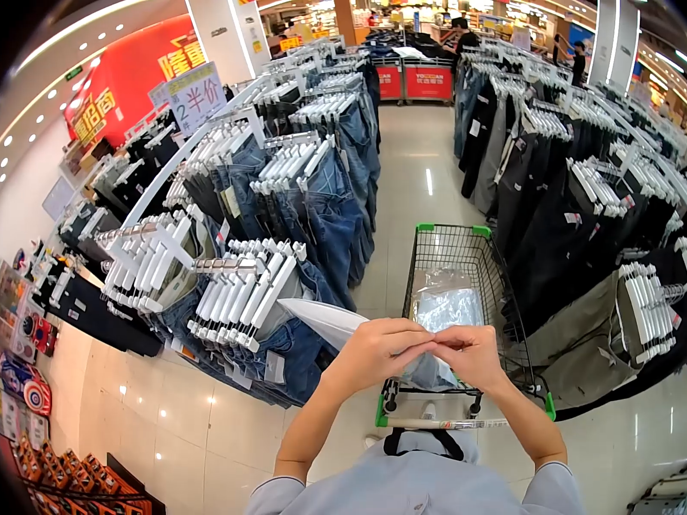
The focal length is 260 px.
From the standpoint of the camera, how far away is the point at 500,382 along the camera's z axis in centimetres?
28.9

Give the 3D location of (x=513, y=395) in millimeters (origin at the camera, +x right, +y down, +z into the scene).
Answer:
(243, 197, 281)

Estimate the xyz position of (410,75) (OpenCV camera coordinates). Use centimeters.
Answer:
(93.8, -278.3, 318.8)

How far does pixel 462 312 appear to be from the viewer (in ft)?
3.878

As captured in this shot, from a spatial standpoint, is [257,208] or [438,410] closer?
[257,208]

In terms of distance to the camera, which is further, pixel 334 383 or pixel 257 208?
pixel 257 208

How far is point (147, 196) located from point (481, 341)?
33.99 inches

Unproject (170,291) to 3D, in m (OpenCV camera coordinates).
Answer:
(-0.439, 0.077, 0.553)

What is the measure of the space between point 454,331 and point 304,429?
0.876 feet

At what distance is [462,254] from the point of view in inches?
49.32

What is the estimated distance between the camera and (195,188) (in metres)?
0.903

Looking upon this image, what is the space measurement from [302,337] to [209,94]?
38.58 inches

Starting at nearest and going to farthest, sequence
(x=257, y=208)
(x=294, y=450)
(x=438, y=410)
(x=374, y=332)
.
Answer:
(x=374, y=332) → (x=294, y=450) → (x=257, y=208) → (x=438, y=410)

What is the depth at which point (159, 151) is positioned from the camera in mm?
1943

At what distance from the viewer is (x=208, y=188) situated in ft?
2.954

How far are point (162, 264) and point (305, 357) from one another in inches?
21.80

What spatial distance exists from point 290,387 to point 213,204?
75.5 cm

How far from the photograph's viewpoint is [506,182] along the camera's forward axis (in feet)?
4.127

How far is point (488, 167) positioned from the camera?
1726mm

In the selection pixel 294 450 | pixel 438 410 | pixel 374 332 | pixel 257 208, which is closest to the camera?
pixel 374 332

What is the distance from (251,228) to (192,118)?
1.648 feet

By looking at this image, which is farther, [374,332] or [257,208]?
[257,208]

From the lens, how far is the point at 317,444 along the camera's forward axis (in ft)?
1.164
